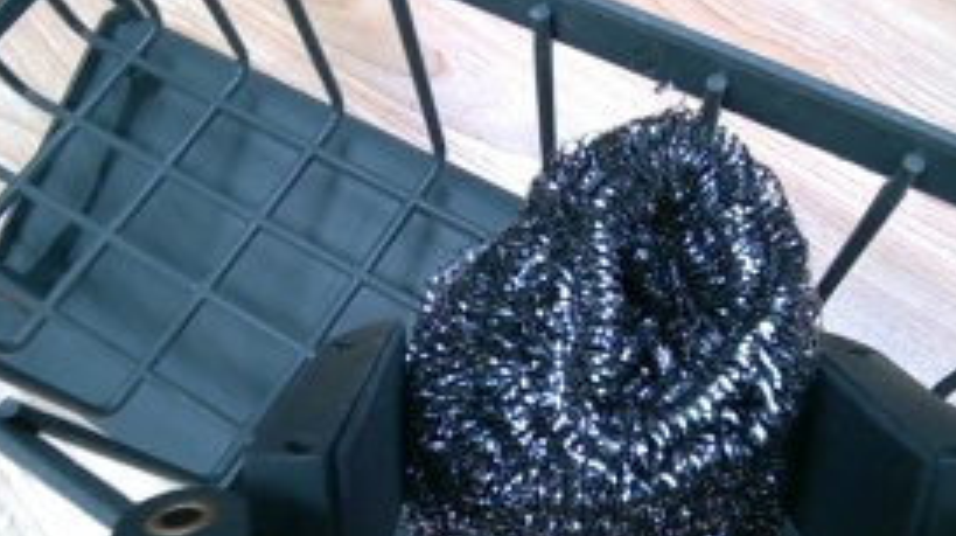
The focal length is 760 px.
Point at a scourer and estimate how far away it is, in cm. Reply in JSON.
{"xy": [611, 348], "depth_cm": 8.1}
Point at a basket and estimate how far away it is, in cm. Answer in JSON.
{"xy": [208, 225], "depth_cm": 19.2}
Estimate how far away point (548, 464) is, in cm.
7.9
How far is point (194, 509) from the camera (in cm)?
6.8
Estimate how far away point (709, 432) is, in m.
0.078
